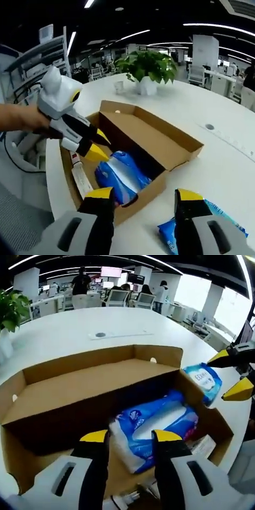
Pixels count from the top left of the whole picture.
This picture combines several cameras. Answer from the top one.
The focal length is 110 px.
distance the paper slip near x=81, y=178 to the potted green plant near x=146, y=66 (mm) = 589
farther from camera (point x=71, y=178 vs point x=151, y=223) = point x=71, y=178
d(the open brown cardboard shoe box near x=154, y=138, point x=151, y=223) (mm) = 205
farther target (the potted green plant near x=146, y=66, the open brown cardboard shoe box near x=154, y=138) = potted green plant
